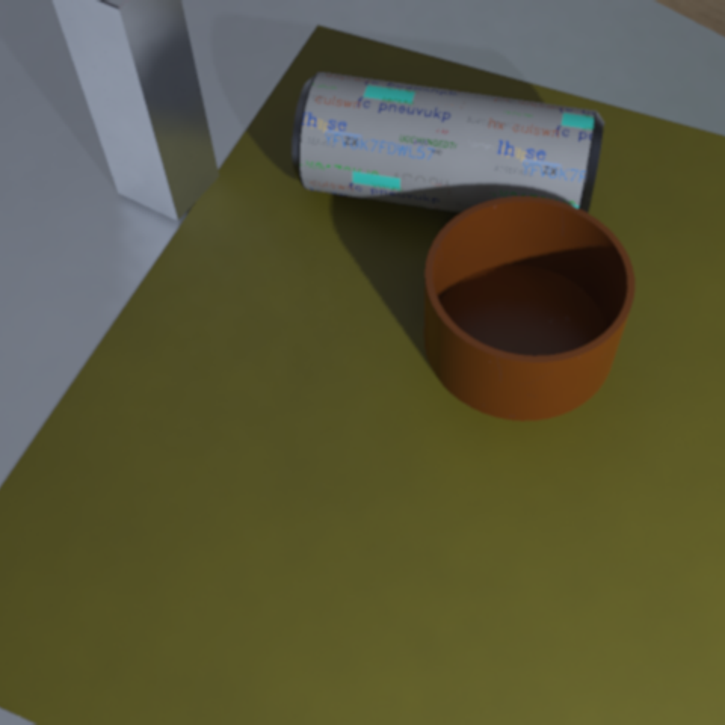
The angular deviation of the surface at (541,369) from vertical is 1°.
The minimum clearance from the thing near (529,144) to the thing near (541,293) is 1.0 cm.
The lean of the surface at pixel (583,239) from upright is 0°.
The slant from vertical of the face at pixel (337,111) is 68°.
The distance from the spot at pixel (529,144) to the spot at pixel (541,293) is 6.5 cm.
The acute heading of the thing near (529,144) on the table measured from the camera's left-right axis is 13°.
